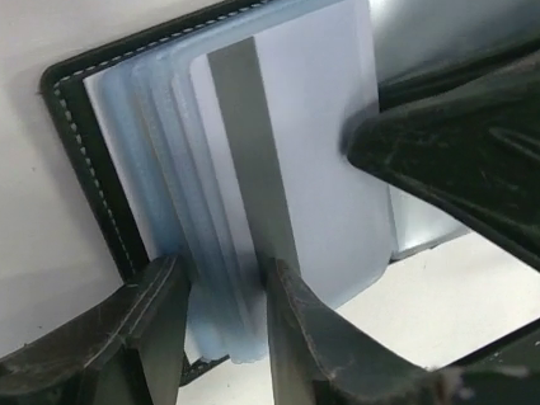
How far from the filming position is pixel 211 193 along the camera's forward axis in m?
0.136

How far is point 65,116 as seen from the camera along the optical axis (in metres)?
0.121

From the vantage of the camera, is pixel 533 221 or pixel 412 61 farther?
pixel 412 61

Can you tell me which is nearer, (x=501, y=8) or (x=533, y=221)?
(x=533, y=221)

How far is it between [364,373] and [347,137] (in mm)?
90

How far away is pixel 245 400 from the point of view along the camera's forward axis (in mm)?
191

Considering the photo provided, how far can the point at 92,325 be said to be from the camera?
0.301 feet

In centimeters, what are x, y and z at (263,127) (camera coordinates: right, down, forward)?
(-0.2, -1.8, 13.6)

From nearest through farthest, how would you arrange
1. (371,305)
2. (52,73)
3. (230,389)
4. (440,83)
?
1. (52,73)
2. (440,83)
3. (230,389)
4. (371,305)

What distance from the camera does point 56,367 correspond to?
0.238 feet

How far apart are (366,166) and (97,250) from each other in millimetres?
74

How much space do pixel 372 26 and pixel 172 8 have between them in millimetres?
55

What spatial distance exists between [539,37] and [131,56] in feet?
0.338

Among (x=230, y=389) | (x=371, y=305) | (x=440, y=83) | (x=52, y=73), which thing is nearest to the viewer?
(x=52, y=73)

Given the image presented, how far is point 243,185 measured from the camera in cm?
13.9

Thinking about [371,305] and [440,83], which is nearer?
[440,83]

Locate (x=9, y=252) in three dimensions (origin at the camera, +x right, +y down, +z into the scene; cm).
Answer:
(-6.3, 1.2, 12.8)

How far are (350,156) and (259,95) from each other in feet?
0.105

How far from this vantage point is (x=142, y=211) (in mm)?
138

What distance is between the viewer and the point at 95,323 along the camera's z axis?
3.65 inches

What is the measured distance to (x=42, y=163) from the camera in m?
0.125

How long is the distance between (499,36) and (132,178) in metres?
0.121

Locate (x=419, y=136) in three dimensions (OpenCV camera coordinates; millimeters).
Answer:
(37, -16, 138)
